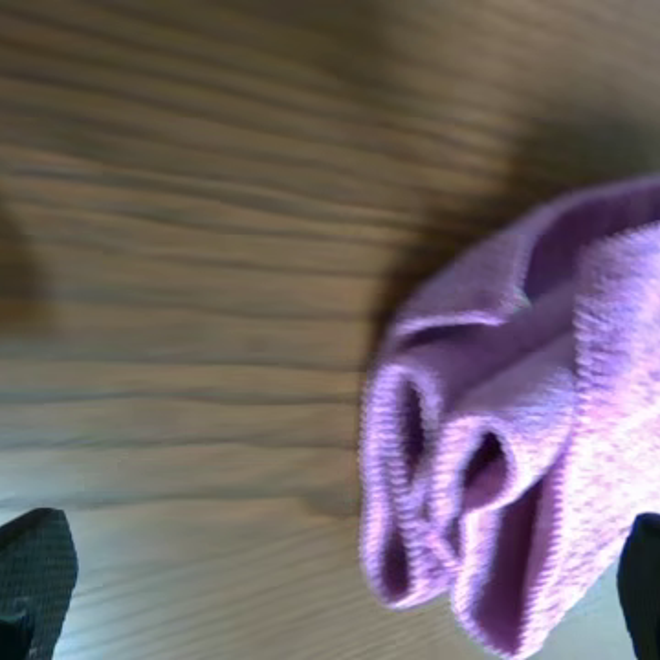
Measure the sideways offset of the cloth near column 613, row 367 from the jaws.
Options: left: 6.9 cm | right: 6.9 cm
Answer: right: 6.9 cm
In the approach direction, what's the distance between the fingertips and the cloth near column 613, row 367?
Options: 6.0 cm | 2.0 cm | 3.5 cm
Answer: 6.0 cm
